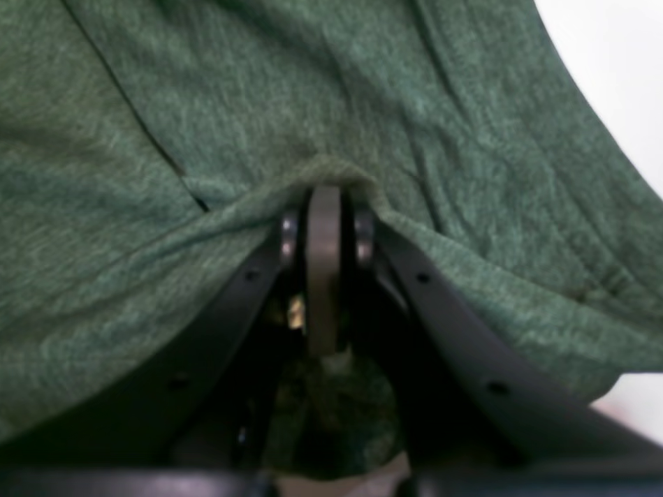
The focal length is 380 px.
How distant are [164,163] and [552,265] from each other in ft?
0.392

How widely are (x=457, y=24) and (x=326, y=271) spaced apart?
0.255 feet

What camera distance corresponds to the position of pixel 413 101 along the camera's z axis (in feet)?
0.360

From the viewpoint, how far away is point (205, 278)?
0.372ft

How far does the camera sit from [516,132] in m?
0.107

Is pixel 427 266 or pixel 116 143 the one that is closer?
pixel 427 266

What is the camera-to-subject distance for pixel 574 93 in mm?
110

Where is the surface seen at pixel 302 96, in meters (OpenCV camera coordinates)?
(-0.009, -0.046, 0.116)

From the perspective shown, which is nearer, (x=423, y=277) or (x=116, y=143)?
(x=423, y=277)

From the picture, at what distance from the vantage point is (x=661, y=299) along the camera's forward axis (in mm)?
106

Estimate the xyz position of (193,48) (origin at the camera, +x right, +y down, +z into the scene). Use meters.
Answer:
(-0.042, -0.061, 0.116)

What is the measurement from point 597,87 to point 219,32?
0.113m

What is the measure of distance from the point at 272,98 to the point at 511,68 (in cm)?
6.9

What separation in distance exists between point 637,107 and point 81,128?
168mm

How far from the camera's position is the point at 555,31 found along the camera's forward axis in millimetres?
111

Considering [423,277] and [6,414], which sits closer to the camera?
[423,277]

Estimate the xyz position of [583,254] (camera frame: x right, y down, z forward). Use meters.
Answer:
(0.072, 0.002, 0.109)

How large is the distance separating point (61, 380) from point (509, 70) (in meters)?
0.159

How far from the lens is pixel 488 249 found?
4.38 inches

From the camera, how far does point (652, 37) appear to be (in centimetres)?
11.0

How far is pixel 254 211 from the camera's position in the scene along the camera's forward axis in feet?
0.370
